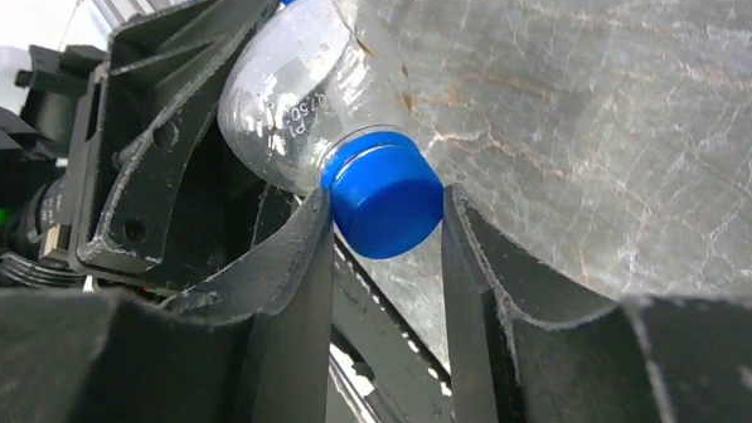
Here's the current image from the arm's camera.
the bottle lateral displacement: Left 0.9 inches
TCP to the bottle along tool axis: 1.0 inches
the blue cap depth estimate: 5.2 inches
